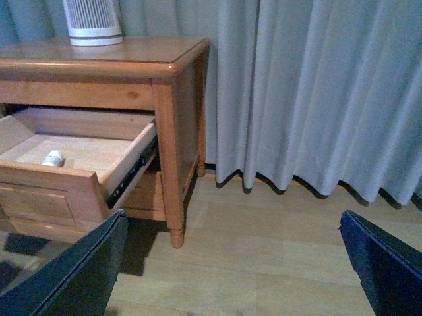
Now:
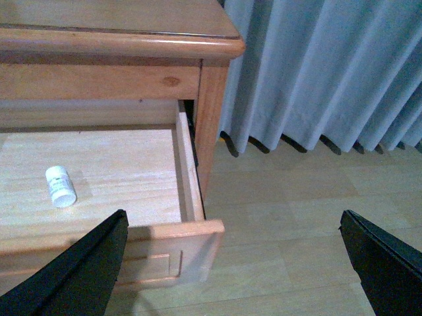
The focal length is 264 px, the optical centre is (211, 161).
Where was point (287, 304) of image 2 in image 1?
out of view
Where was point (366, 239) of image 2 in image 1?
on the gripper
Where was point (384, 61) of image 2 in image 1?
out of view
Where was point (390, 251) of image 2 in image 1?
on the gripper
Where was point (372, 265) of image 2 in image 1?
on the gripper
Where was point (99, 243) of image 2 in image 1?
on the gripper
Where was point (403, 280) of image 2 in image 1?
on the gripper
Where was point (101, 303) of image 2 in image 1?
on the gripper
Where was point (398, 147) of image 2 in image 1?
out of view
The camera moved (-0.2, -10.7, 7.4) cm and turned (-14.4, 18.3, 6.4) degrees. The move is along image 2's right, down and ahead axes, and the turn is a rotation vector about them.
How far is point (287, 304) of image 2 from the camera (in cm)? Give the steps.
Match in image 1: out of view, so can't triangulate
Depth by eye ≈ 60.6 cm
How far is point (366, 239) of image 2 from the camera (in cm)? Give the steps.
Match in image 1: it moves with the camera, so can't triangulate
Depth by eye ≈ 8.5 cm
